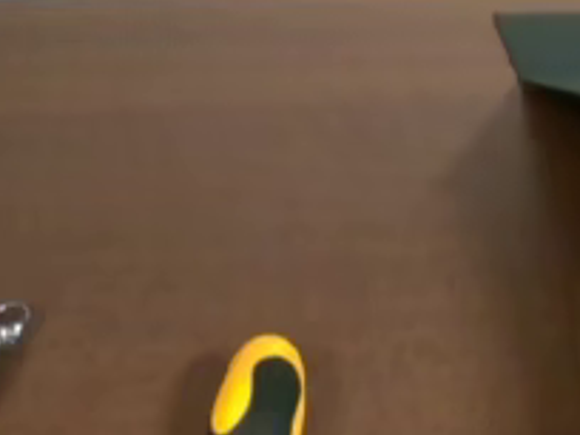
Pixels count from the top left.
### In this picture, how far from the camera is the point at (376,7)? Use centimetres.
58.2 cm

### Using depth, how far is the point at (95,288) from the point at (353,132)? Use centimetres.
16.3 cm

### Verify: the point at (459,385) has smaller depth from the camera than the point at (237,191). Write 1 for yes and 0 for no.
1

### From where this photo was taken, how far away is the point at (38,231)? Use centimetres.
40.9 cm

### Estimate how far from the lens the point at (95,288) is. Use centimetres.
38.1 cm

